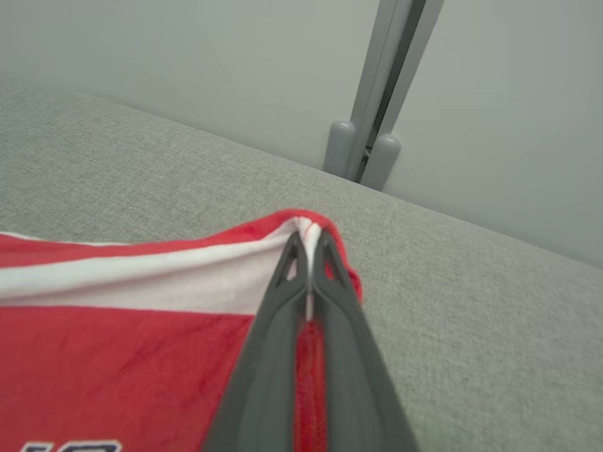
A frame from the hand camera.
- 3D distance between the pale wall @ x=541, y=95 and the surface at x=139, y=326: 43.5cm
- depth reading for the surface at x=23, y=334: 11.9cm
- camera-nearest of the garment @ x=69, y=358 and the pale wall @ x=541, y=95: the garment
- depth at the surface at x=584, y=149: 34.8cm
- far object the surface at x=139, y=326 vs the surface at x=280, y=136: the surface at x=280, y=136
